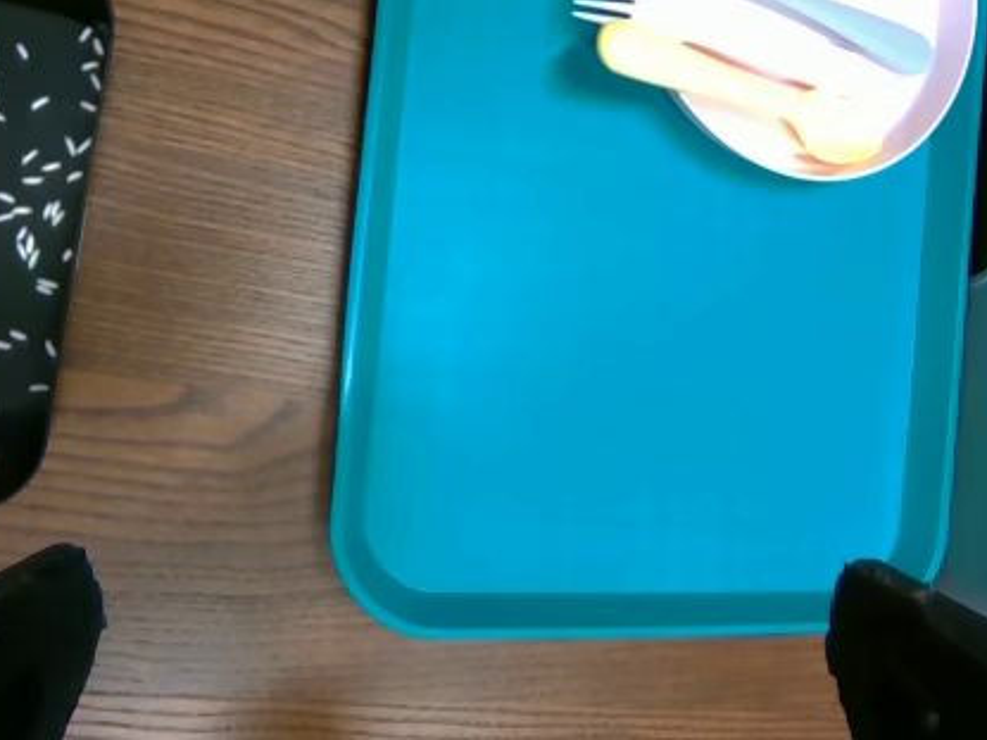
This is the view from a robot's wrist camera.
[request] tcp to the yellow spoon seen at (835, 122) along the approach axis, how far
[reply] About 29.9 centimeters.
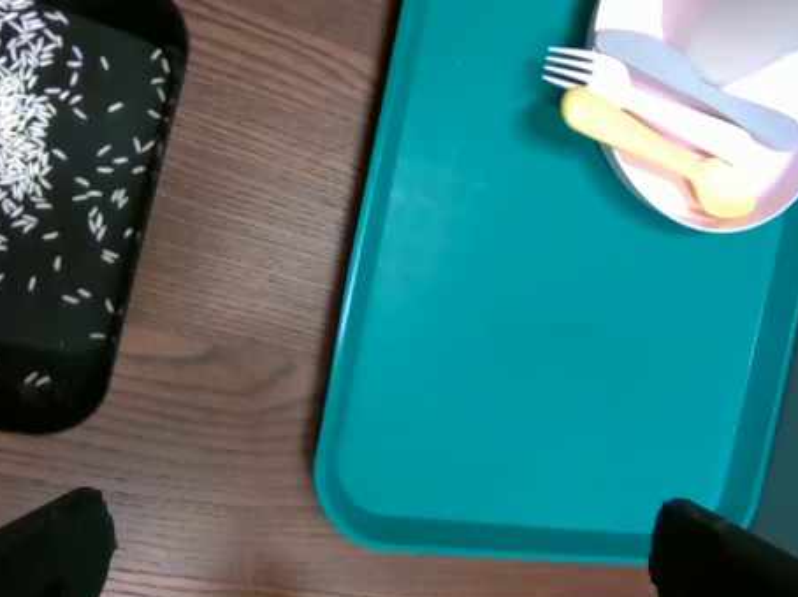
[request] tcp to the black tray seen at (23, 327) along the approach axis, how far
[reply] About 15.5 centimeters.
